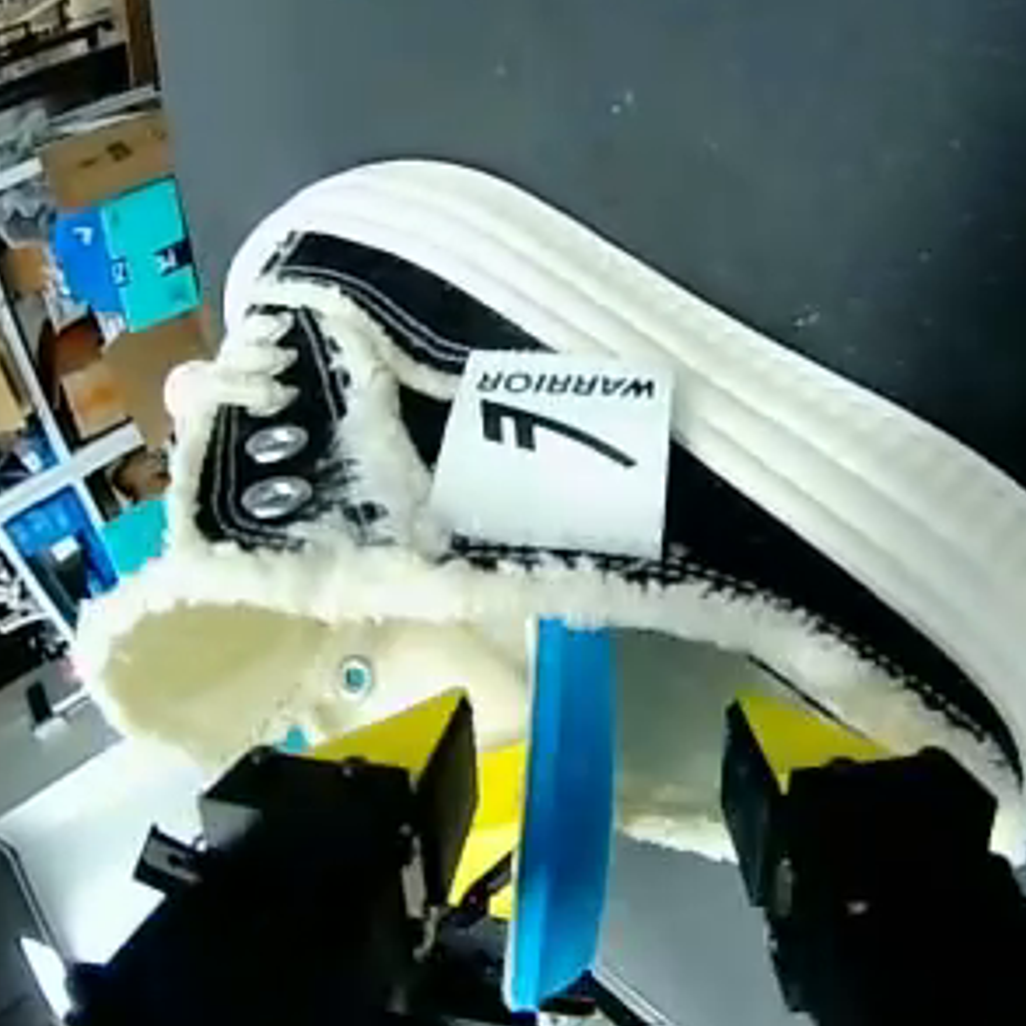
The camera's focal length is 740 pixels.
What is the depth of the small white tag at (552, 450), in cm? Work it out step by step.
Real size ≈ 3.5 cm
Endpoints: (443, 442), (667, 460)
Size in pixels = √((667 - 443)² + (460 - 442)²) = 225 px
Distance = focal length · real size / size in pixels = 740 · 3.5 / 225 = 11.5 cm
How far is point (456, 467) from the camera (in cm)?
11.2
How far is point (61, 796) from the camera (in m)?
2.851
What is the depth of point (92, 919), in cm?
245.2
